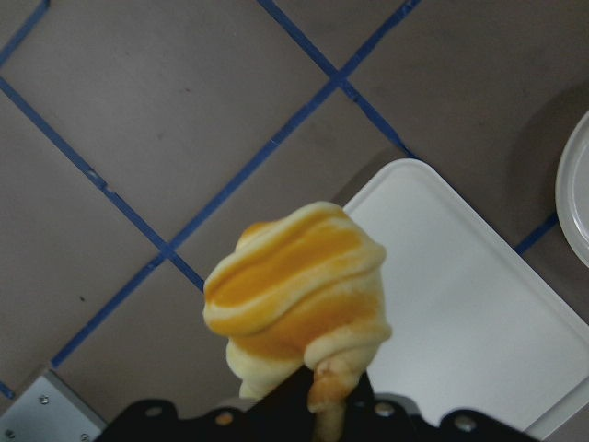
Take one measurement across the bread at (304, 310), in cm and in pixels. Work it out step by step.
Actual size ≈ 6.0 cm
Edges: (216, 267), (378, 347)
Apparent size = √((378 − 216)² + (347 − 267)²) = 181 px
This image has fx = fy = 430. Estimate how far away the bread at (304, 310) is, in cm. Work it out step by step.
Distance = focal length × actual size ÷ apparent size = 430 × 6.0 ÷ 181 = 14.3 cm
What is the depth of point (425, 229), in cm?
41.3
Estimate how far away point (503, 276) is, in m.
0.414
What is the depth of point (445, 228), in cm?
41.2
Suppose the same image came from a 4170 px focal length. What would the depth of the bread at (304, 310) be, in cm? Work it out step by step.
Distance = focal length × actual size ÷ apparent size = 4170 × 6.0 ÷ 181 = 138.2 cm
